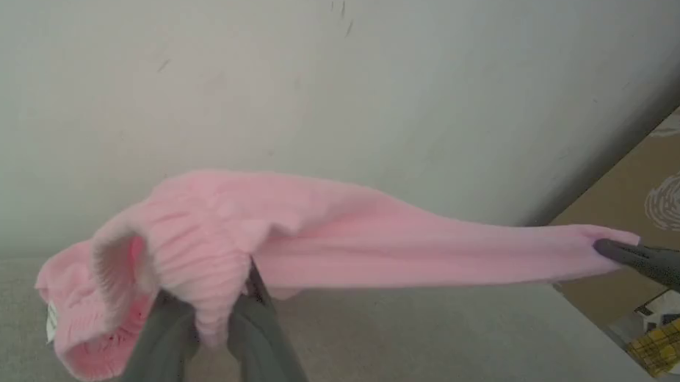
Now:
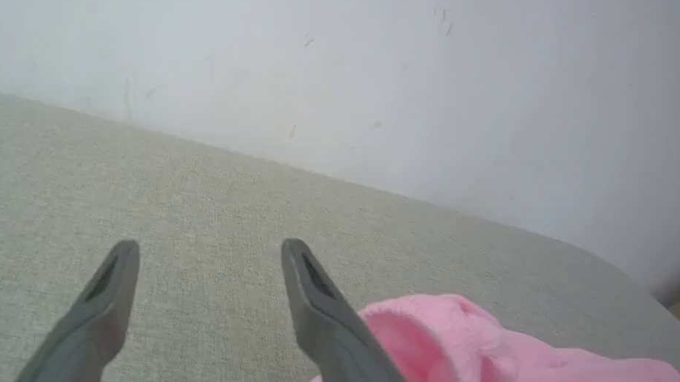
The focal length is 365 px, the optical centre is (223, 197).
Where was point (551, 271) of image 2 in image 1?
[491, 337]
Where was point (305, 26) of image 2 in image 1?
[163, 51]
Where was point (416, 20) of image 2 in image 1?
[314, 29]
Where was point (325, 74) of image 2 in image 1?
[202, 111]
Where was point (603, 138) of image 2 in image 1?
[489, 126]
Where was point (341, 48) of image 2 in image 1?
[219, 75]
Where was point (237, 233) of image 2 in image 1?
out of view
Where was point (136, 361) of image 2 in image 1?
out of view
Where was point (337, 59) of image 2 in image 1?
[215, 89]
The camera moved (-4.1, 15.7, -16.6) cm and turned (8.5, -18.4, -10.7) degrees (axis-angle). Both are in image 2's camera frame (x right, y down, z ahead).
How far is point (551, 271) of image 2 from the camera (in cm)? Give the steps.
Same point in image 1: (491, 337)
Lens distortion: too large to triangulate
Depth by eye ≈ 39.5 cm
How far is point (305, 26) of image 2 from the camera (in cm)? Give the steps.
Same point in image 1: (163, 51)
Lens distortion: small
Corrected for the turn = (163, 51) rotated by (-8.5, 18.4, 10.7) degrees = (303, 112)
Shift in y = 112 - 26 = 86 px
Pixels from centre = 112 - 197 = -85 px
Depth = (focal length × move down - pixels from centre × move ahead) / shift = (365 × 15.7 - (-85) × (-16.6)) / 86 = (5730.5 - 1411) / 86 = 4319.5 / 86 = 50.2 cm
